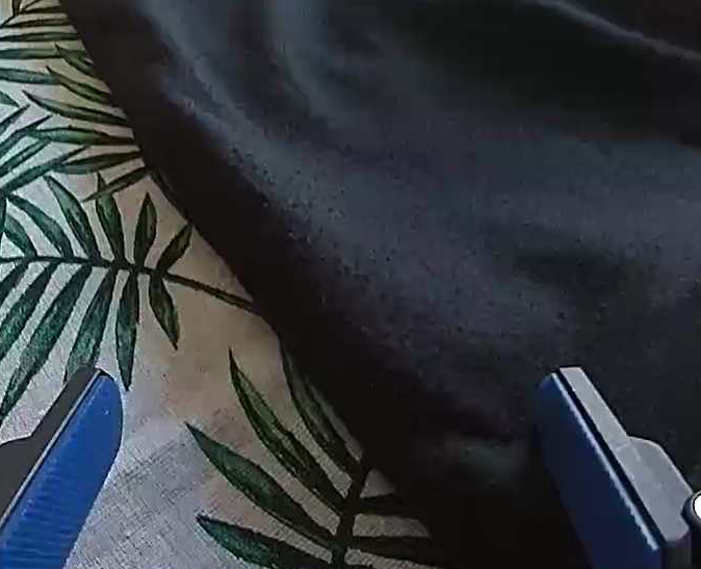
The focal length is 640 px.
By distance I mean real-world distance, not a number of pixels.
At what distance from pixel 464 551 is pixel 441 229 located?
0.073m

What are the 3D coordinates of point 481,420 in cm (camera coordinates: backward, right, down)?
(-12.1, 2.5, 2.6)

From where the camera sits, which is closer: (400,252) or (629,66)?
(400,252)

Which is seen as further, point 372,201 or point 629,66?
point 629,66

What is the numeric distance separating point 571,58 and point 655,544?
0.153 meters

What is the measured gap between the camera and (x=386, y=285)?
138mm

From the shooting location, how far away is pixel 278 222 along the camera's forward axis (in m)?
0.146

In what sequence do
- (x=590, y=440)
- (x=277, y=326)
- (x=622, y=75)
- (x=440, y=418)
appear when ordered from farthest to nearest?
1. (x=622, y=75)
2. (x=277, y=326)
3. (x=440, y=418)
4. (x=590, y=440)

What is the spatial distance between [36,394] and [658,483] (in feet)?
0.397

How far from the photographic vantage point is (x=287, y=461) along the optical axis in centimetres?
12.8

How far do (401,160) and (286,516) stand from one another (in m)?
0.091

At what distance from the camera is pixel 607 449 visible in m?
0.088

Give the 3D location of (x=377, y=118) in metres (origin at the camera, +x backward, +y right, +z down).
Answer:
(-0.171, 0.007, -0.045)

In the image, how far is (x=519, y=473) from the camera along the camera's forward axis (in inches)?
4.49

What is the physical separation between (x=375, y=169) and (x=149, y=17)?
0.308 feet

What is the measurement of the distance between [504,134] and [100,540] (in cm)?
14.1

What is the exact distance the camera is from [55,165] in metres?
0.165

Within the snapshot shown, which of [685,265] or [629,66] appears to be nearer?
[685,265]

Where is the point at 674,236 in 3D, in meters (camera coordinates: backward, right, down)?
(-0.148, 0.082, -0.010)

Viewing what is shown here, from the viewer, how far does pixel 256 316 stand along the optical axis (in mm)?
147

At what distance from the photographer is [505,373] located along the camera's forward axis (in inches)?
5.01

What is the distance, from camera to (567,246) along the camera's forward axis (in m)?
0.147

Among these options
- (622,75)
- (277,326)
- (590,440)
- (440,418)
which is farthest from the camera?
(622,75)
